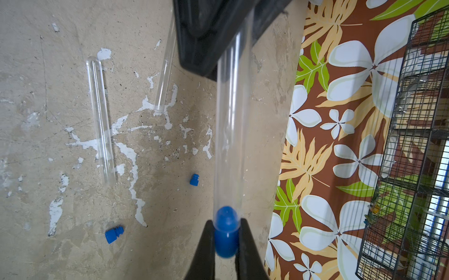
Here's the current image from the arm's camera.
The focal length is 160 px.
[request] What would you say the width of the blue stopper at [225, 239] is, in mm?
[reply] 12 mm
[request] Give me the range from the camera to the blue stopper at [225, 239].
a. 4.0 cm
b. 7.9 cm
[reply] b.
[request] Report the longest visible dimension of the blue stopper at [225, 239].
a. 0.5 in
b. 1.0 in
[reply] b.
